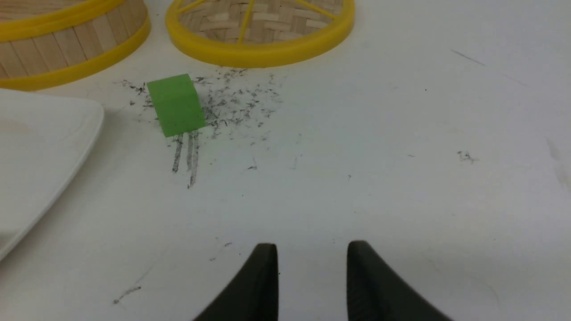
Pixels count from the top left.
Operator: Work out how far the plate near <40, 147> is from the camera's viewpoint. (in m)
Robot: 0.325 metres, roughly.
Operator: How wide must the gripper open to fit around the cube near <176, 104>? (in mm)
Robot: 36 millimetres or so.
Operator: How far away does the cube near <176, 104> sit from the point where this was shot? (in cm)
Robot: The camera is 32.5 centimetres from the cube near <176, 104>.
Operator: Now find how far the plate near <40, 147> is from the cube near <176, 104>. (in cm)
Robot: The distance is about 11.4 centimetres.
